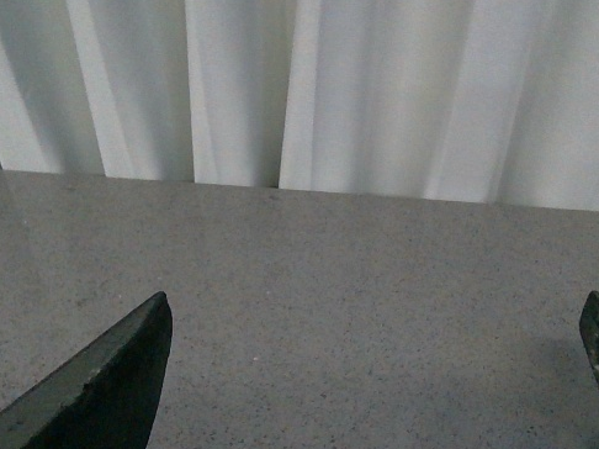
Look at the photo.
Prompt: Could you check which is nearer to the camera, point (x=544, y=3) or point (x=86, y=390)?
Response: point (x=86, y=390)

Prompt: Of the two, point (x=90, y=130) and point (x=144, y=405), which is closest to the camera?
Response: point (x=144, y=405)

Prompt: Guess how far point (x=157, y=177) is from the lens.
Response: 712 millimetres

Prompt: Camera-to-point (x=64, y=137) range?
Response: 712 millimetres

